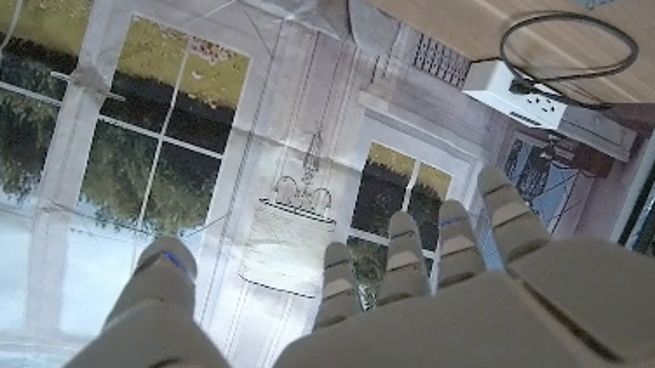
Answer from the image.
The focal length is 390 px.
Q1. How far back from the lens is pixel 622,21? [millimetres]
A1. 337

Q2. If I drew a straight line from pixel 391,56 to pixel 441,147, how long would it be? [millimetres]
A2. 150

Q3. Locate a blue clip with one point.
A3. No blue clip in view

Q4. Where in the image do you see the white power strip, and how far from the camera (in millimetres)?
A4. 525,103, 557mm

